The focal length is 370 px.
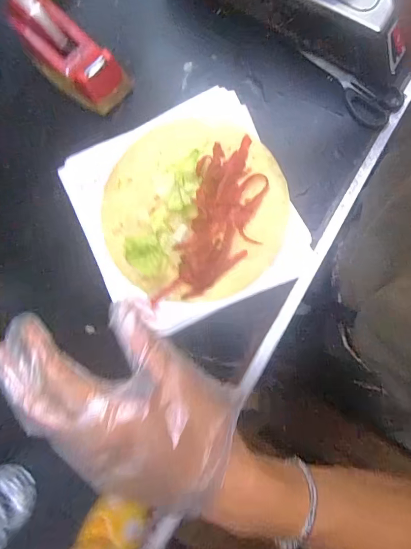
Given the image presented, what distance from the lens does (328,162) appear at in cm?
47.0

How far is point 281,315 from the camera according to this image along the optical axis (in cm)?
48.7

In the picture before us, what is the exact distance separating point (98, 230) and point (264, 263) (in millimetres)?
223

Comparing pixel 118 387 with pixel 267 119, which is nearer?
pixel 118 387

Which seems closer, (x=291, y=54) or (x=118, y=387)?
(x=118, y=387)

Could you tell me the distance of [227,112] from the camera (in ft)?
1.591

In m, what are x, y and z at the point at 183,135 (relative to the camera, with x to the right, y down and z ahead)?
(-0.031, -0.190, 0.482)

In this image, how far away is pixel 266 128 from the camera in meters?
0.479

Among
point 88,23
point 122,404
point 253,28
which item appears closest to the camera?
point 122,404

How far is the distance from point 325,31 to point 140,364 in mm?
449

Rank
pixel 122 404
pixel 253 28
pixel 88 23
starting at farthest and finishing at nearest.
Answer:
1. pixel 88 23
2. pixel 253 28
3. pixel 122 404

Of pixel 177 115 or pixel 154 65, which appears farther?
pixel 154 65

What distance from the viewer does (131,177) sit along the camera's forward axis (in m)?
0.495

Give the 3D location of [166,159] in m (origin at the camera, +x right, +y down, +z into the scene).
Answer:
(-0.053, -0.157, 0.487)

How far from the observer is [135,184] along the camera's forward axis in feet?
1.625

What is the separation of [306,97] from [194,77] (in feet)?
0.555

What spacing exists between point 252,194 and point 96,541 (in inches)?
15.28

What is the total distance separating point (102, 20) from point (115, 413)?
0.565m

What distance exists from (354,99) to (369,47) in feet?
0.232

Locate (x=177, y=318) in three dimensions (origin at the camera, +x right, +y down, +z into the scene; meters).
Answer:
(-0.034, 0.050, 0.502)

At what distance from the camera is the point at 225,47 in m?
0.484

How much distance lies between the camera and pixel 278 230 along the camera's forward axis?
0.483 metres

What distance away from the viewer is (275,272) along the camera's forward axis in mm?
483
